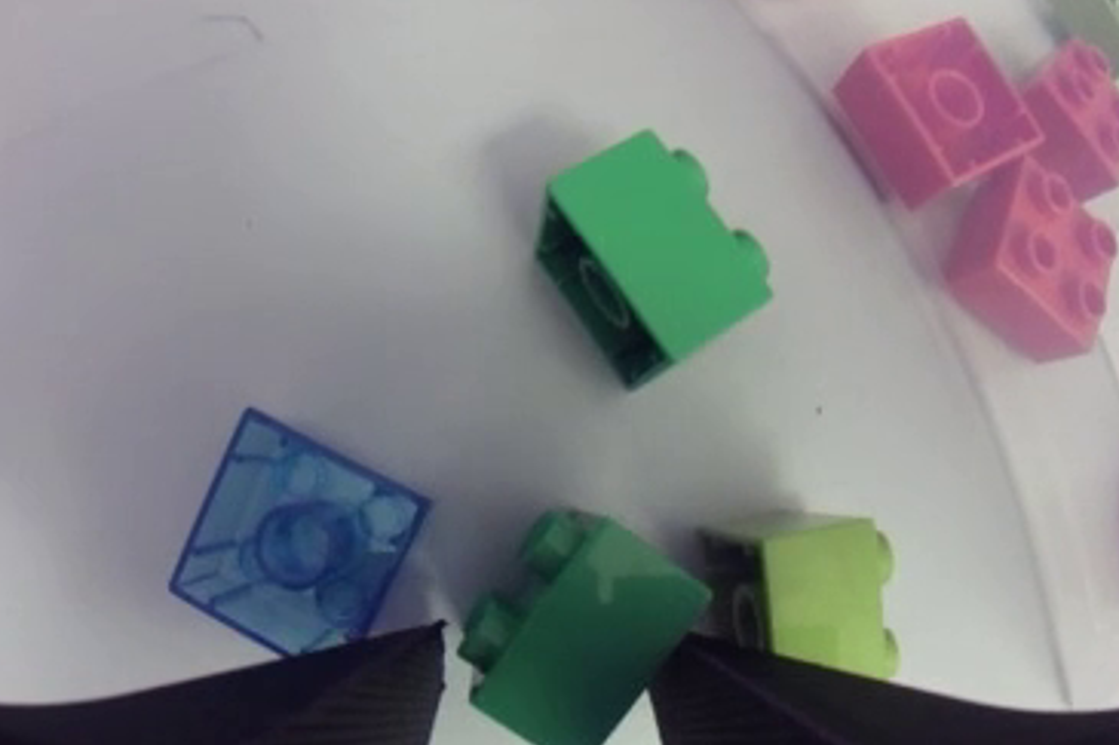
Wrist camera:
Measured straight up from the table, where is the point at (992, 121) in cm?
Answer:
It's 2.3 centimeters up.
